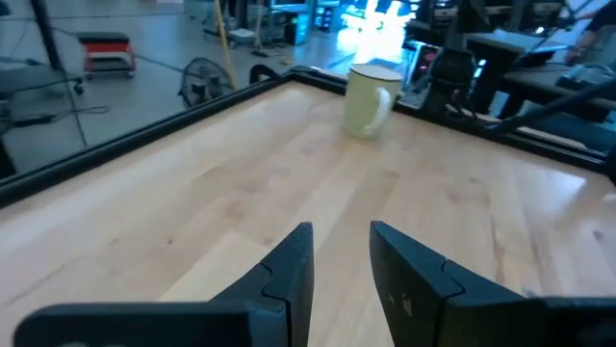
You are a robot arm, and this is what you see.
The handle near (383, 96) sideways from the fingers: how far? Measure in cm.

right by 10.8

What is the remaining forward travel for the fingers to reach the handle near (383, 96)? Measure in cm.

42.8

